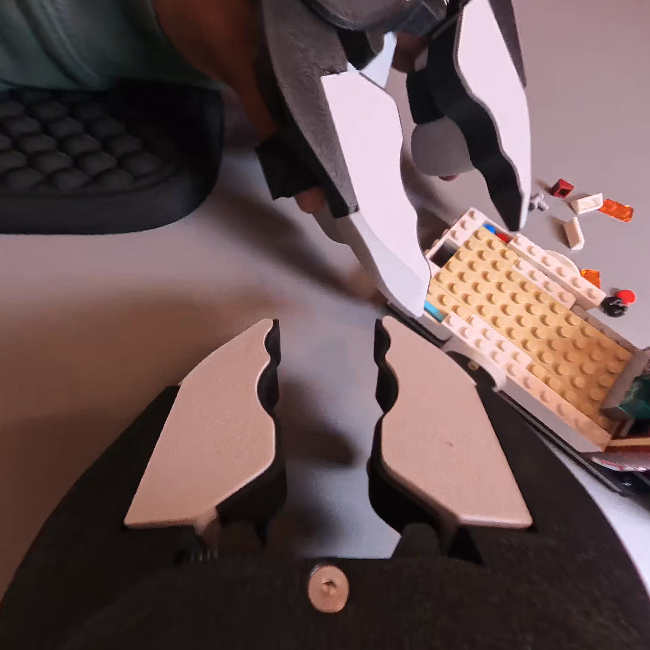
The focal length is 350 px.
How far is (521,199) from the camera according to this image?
160 millimetres

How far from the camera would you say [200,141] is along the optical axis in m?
0.193

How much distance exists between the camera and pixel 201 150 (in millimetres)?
192

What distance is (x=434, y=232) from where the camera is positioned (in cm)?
19.5

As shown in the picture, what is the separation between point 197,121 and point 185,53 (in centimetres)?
4.0

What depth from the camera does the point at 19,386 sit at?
0.158 m

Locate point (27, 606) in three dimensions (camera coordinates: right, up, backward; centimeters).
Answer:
(-4.4, -4.2, -4.9)

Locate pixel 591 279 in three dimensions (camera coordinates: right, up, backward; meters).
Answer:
(0.139, 0.023, -0.182)

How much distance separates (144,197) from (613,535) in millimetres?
209

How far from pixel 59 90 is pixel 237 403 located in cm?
21.4

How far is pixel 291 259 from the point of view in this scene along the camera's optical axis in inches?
7.34

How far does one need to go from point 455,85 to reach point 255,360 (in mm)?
129

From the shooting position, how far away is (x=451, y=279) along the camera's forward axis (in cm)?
16.3

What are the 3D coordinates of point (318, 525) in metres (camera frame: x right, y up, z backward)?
(-0.003, -0.085, -0.141)

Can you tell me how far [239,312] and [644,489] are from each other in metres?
0.195

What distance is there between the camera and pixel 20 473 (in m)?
0.144

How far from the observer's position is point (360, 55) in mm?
121
